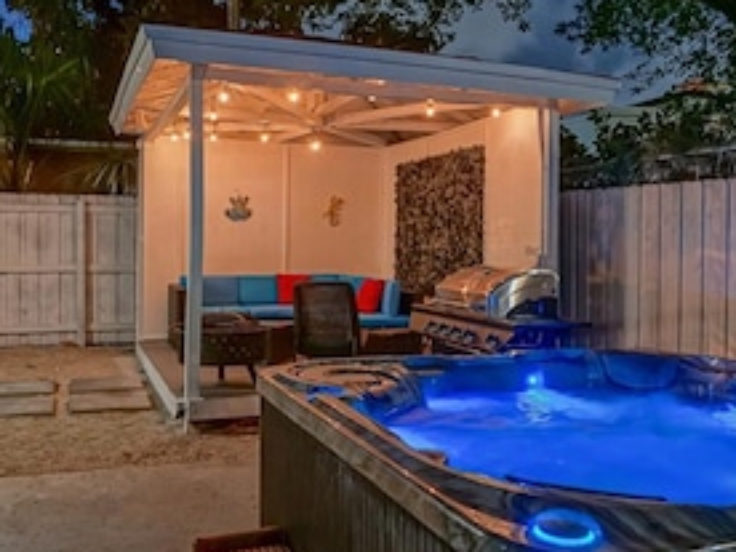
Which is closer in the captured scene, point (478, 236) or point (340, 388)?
point (340, 388)

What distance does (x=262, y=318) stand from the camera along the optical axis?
787cm

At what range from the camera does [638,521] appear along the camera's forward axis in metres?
1.59

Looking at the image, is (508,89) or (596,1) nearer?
(508,89)

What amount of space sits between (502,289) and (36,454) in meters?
3.35

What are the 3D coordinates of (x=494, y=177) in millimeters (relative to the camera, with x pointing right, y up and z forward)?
(1166, 913, 7116)

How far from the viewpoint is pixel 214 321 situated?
667 cm

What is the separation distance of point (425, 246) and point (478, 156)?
4.54 ft

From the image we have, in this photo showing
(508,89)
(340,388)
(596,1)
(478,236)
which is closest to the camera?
(340,388)

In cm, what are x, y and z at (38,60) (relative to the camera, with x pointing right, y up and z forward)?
(-353, 232, 833)

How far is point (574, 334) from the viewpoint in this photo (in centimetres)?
588

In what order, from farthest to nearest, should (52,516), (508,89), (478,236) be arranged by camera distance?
(478,236), (508,89), (52,516)

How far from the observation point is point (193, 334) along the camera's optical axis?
18.0 ft

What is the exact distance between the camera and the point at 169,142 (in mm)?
8707

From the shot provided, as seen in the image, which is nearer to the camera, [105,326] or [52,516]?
[52,516]

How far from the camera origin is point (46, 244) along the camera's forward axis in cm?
923

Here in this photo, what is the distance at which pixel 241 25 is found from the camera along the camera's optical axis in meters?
10.5

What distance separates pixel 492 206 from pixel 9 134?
5444 millimetres

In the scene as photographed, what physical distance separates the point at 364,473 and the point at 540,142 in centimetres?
486

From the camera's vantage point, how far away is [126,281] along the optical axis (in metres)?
9.58

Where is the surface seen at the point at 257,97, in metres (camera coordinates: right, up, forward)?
(-1.01, 1.64, 7.08)

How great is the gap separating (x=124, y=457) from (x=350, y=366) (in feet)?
6.90

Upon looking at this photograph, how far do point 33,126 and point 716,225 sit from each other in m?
7.64
